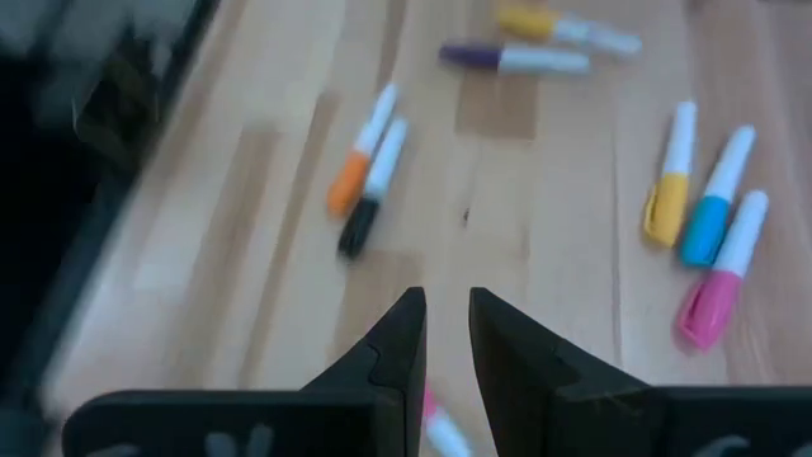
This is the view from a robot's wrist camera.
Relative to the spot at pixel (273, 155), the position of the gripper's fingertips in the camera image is lower.
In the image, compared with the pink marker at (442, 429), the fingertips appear higher.
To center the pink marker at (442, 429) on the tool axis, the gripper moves 0.004m to the right and 0.085m down.
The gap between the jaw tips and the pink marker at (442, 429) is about 0.093m.
